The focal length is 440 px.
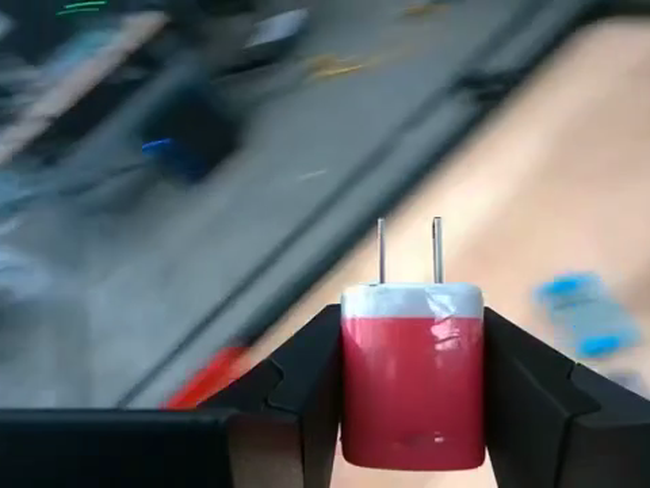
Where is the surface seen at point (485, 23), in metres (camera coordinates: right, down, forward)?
(0.839, -1.151, 2.225)

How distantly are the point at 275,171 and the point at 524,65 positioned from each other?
2.030 m

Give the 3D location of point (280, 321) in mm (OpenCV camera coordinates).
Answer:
(-48, 87, 493)

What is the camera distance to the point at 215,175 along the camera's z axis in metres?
2.819

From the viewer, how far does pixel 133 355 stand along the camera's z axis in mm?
2111

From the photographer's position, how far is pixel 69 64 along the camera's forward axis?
2.643m

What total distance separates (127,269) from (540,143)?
103.03 inches

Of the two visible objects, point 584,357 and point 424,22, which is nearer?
point 584,357

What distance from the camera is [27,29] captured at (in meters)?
2.586

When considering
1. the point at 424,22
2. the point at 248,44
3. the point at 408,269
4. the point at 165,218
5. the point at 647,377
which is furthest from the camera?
the point at 248,44

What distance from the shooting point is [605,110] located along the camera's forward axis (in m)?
0.423

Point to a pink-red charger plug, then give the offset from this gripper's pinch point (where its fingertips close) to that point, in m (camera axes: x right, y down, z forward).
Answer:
(409, 387), offset (-0.003, 0.007, -0.025)

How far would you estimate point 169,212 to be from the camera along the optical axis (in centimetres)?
284.3

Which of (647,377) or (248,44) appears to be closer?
(647,377)

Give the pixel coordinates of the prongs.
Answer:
[438, 252]

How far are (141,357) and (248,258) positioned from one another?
2.163 feet

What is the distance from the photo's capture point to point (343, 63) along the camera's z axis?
9.188 feet

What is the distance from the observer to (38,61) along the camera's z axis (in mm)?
2646

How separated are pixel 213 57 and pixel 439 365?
12.829ft
